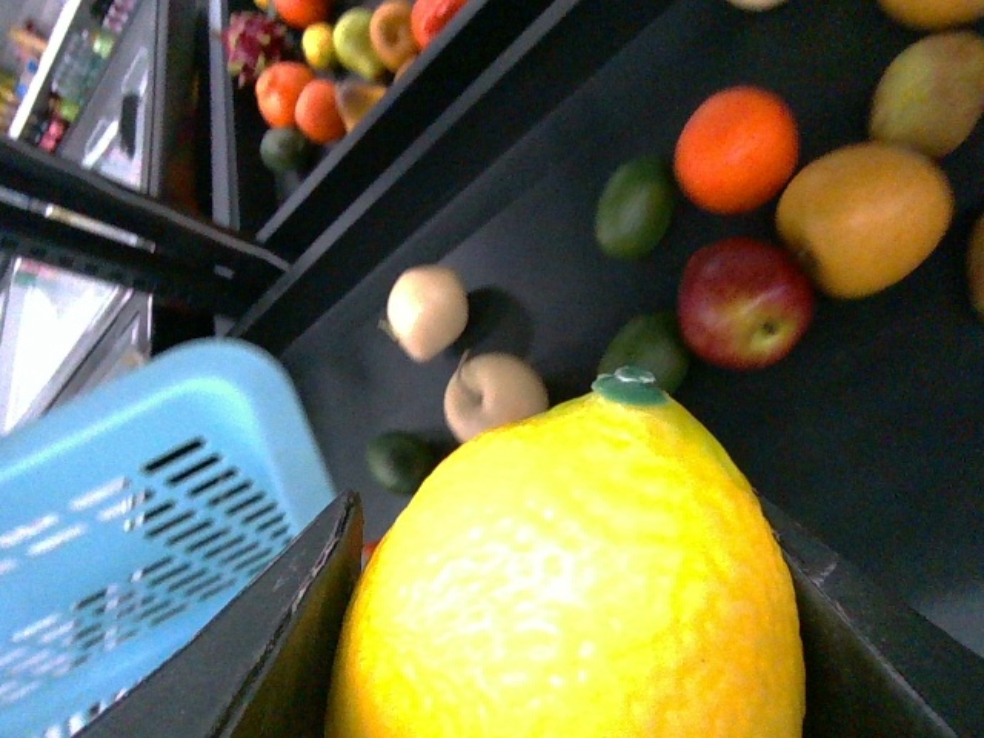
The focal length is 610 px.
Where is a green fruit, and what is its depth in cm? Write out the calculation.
Position in the image: (634, 203)
Opposite edges: (624, 259), (646, 155)
Size in pixels = √((646 − 624)² + (259 − 155)²) = 106 px
Real size ≈ 8.3 cm
Depth = focal length × real size ÷ size in pixels = 610 × 8.3 ÷ 106 = 47.8 cm
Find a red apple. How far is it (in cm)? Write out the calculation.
Position in the image: (744, 299)
Opposite edges: (746, 237), (746, 369)
Size in pixels = 369 − 237 = 132 px
Real size ≈ 8.4 cm
Depth = focal length × real size ÷ size in pixels = 610 × 8.4 ÷ 132 = 38.8 cm
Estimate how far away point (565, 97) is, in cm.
59.0
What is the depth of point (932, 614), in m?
0.331
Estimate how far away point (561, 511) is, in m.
0.067
